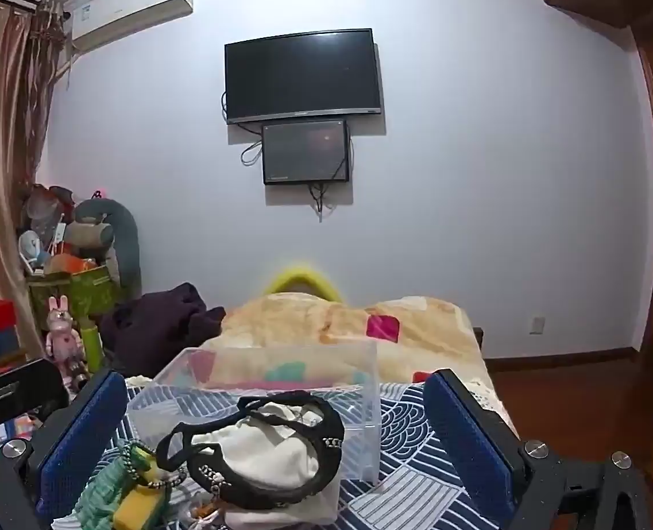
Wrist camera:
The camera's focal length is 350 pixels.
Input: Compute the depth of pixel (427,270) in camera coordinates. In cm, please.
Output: ~168.0 cm
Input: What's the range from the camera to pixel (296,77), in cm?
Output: ~148.6 cm
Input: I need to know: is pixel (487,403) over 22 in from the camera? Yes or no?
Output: no
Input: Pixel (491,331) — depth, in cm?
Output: ~170.5 cm
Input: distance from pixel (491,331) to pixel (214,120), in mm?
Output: ~1779 mm
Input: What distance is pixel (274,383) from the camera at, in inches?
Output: ~17.6 in
